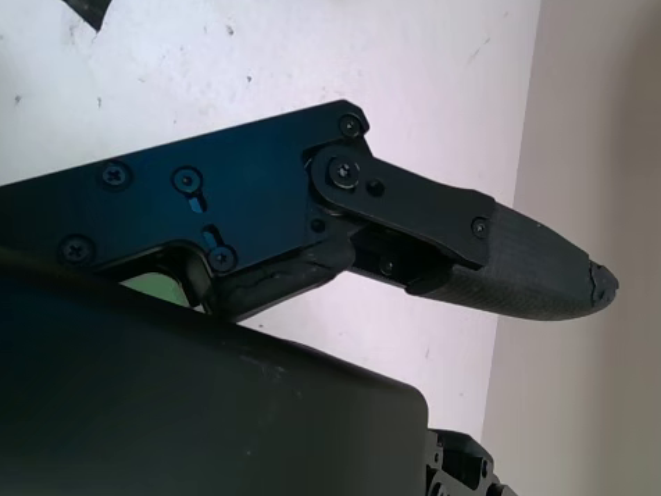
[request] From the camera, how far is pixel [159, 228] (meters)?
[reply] Approximately 0.081 meters.
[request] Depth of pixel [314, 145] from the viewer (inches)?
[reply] Approximately 3.7 inches.
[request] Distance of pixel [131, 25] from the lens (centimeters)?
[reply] Approximately 24.3 centimeters.
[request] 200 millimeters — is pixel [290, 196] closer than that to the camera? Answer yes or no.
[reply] Yes.
